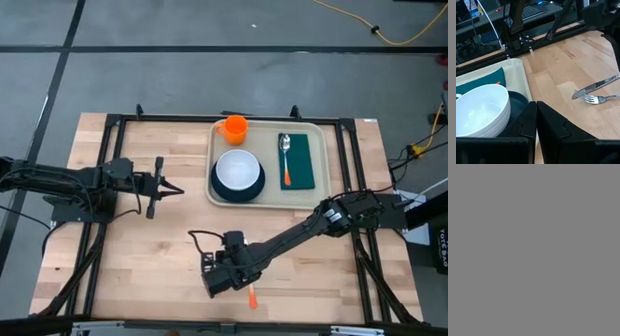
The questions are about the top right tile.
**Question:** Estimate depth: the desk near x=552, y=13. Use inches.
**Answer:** about 37.3 in

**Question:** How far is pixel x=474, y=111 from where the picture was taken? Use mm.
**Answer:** about 337 mm

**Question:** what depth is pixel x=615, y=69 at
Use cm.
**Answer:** about 41.7 cm

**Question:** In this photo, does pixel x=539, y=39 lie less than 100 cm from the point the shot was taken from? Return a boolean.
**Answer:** true

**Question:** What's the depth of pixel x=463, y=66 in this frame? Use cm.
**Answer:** about 70.7 cm

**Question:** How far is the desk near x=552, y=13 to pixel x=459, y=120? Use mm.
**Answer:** about 866 mm

